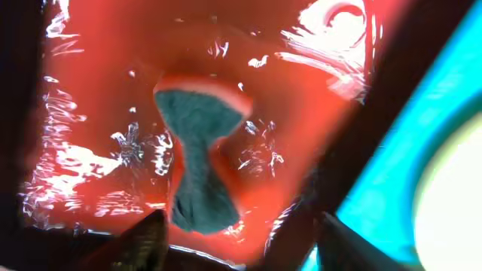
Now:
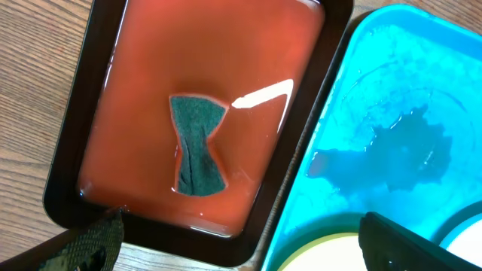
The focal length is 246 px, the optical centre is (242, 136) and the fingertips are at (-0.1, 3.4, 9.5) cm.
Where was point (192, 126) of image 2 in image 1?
[190, 142]
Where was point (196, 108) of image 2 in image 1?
[197, 111]
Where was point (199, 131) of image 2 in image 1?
[200, 147]
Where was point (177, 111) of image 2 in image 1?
[167, 114]
